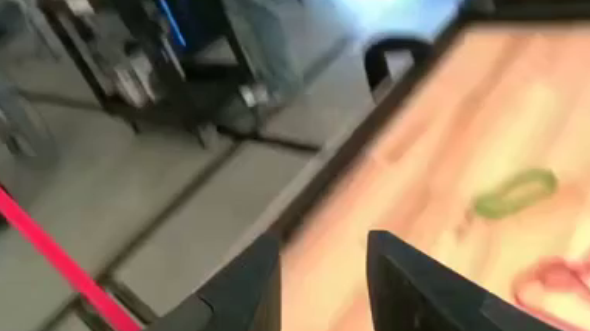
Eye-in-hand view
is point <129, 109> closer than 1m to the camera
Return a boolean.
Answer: False
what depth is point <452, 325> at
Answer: 0.07m.
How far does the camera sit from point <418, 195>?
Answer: 0.48m.
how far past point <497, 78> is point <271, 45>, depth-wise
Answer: 1.80m.
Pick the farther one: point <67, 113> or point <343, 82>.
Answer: Point <67, 113>.
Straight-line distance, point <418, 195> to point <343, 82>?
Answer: 2.03m.
